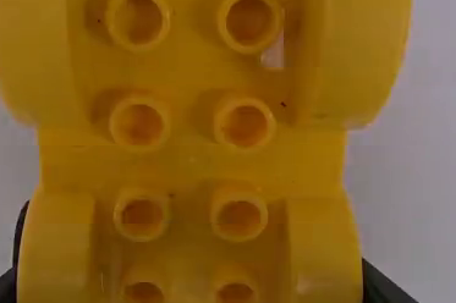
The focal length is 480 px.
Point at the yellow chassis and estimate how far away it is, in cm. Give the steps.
Location: (191, 161)
Edge pixels: (14, 114), (377, 114)
Apparent size = 377 - 14 = 363 px
Real size ≈ 5.5 cm
Depth = focal length · real size / apparent size = 480 · 5.5 / 363 = 7.3 cm
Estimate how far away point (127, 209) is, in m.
0.081
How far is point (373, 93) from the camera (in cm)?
6.8
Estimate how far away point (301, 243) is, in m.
0.076
